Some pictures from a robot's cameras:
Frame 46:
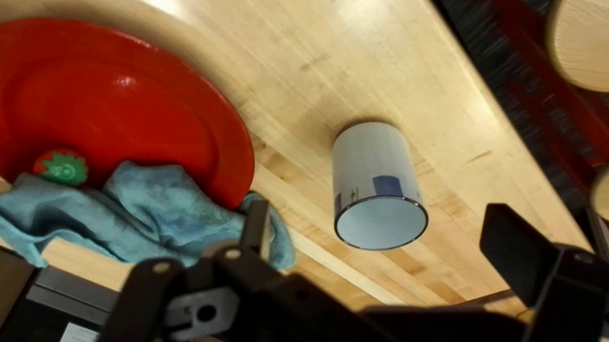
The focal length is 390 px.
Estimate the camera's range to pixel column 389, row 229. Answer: About 0.31 meters
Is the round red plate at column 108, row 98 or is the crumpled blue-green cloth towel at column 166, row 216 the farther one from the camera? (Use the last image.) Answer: The crumpled blue-green cloth towel
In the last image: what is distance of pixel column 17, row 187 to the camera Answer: About 0.33 meters
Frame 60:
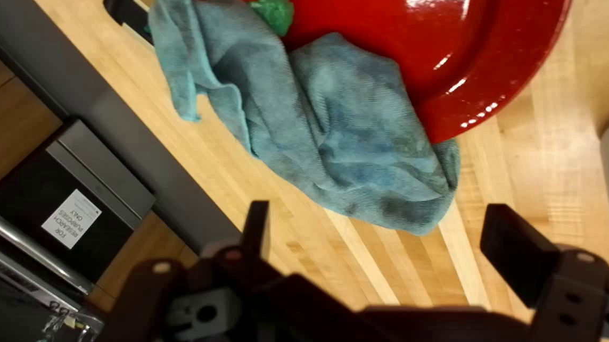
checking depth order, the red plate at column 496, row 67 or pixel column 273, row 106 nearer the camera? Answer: The red plate at column 496, row 67
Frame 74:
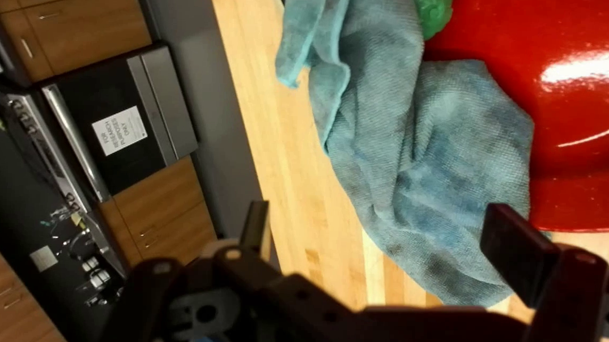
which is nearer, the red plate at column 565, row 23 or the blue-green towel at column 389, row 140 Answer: The red plate
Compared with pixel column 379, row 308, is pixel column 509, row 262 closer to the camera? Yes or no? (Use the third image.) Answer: No
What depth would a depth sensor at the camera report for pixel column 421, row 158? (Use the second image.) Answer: About 0.31 meters
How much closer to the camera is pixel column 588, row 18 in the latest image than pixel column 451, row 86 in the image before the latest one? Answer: 0.07 meters
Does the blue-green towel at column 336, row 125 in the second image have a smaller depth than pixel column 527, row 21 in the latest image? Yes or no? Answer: No
